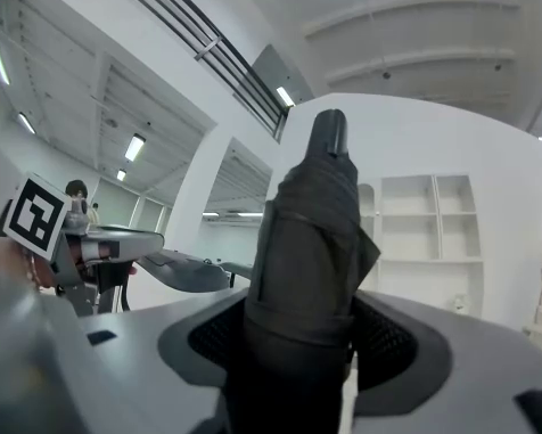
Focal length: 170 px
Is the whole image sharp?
No, parts of it are soft or blurred, especially at the lower left.
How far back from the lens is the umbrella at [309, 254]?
0.08 m.
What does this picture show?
A wide-angle view of a folded black umbrella held upright close to the camera, in a bright white room with built-in shelves and a fiducial marker on a device at the left.
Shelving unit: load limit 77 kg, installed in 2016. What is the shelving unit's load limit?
The shelving unit's load limit is 77 kg.
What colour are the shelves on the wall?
White
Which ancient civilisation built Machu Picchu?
Machu Picchu was built by the Inca civilisation in the 15th century.
